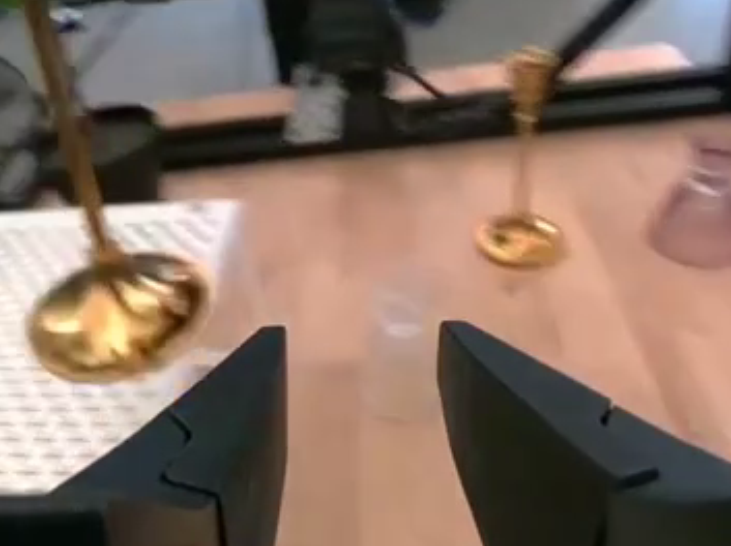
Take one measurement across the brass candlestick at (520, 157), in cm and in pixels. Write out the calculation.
True size ≈ 16.6 cm
Edges: (520, 52), (520, 267)
Size in pixels = 267 − 52 = 215 px
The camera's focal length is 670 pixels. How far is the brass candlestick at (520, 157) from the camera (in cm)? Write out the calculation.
Distance from the camera = focal length × true size ÷ size in pixels = 670 × 16.6 ÷ 215 = 51.7 cm
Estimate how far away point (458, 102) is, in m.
0.70
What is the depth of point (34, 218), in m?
0.43
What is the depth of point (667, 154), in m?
0.61
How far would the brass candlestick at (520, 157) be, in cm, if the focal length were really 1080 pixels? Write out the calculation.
Distance from the camera = focal length × true size ÷ size in pixels = 1080 × 16.6 ÷ 215 = 83.4 cm
